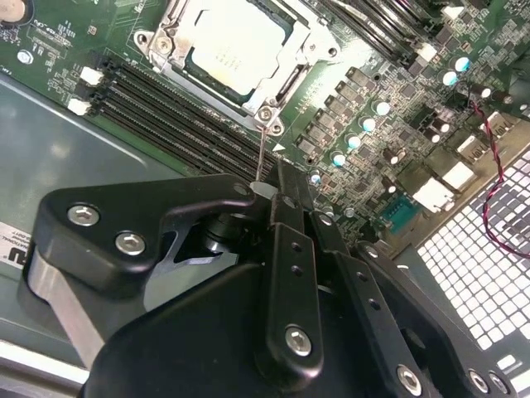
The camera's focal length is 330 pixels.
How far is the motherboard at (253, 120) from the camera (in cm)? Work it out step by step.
Physical size ~ 26.9 cm
Edges: (89, 120), (519, 120)
Size in pixels = 519 - 89 = 430 px
Depth = focal length * physical size / size in pixels = 330 * 26.9 / 430 = 20.6 cm
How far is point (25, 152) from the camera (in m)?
0.213
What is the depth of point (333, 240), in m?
0.113
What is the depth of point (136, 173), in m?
0.213
